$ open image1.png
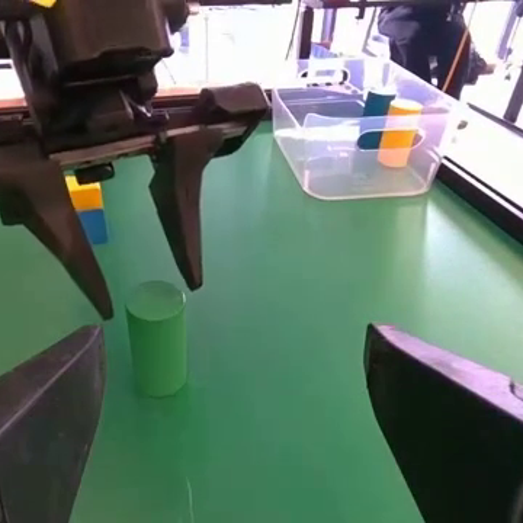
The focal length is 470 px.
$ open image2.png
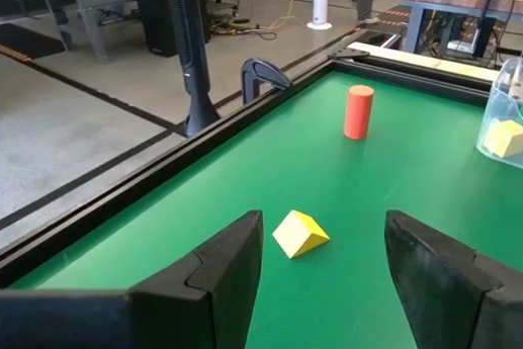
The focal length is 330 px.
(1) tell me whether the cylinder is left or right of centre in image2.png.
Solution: Right
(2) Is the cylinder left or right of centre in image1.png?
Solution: Left
